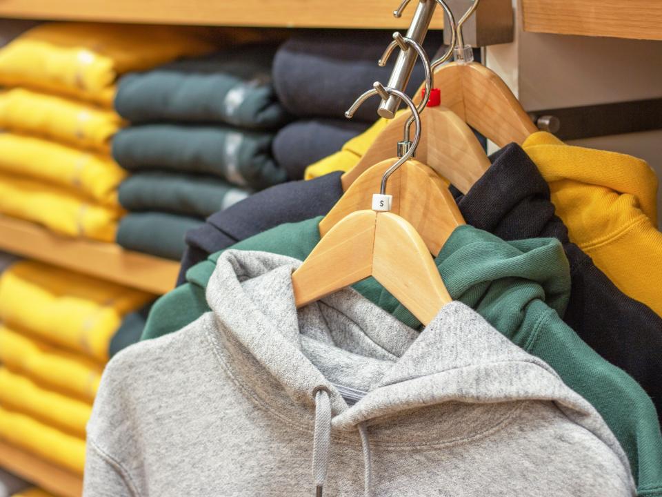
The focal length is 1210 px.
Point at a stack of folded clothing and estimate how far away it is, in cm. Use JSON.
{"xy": [195, 143], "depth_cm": 200.4}
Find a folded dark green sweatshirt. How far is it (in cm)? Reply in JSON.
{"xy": [207, 91], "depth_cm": 196.5}
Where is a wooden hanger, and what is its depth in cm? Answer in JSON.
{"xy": [376, 248], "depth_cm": 126.5}
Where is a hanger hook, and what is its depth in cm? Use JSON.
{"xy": [415, 116], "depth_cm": 124.7}
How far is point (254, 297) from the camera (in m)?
1.324
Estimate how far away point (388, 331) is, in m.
1.280
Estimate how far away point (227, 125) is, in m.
1.993
